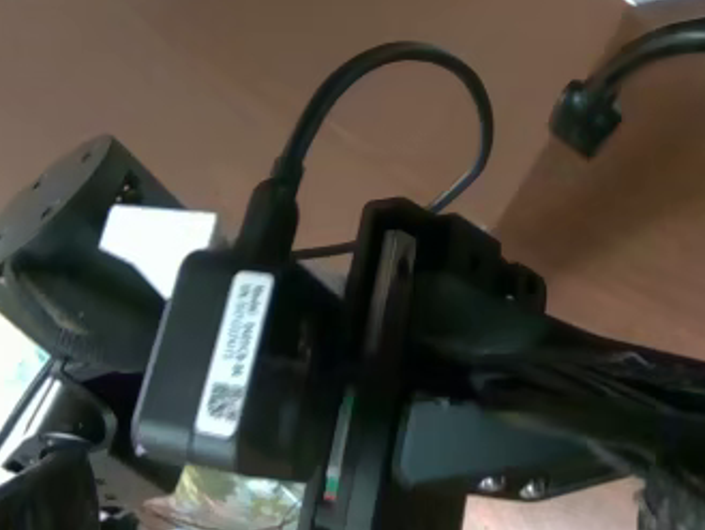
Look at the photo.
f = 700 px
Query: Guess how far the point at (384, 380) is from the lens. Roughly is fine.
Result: 18cm
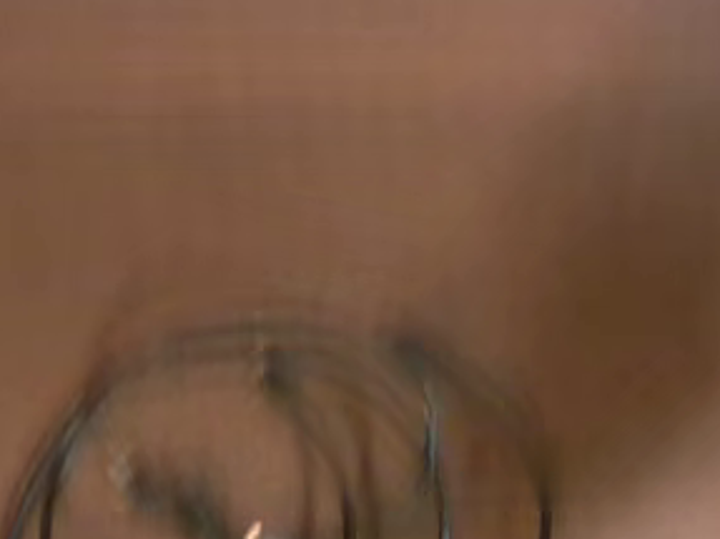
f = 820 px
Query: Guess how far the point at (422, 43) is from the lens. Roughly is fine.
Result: 52cm
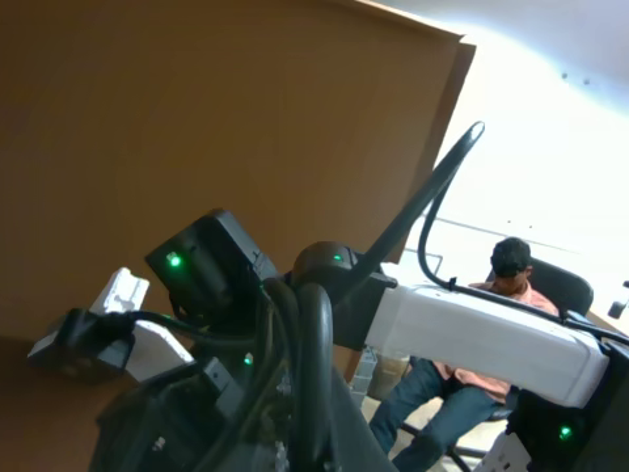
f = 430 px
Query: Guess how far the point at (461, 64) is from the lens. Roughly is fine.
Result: 77cm
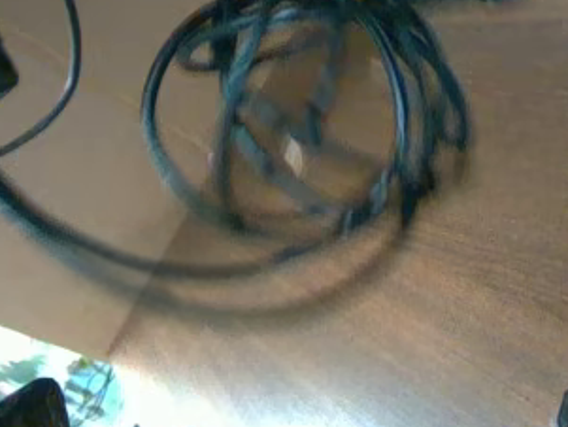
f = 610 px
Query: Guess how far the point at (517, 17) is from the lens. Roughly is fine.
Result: 63cm
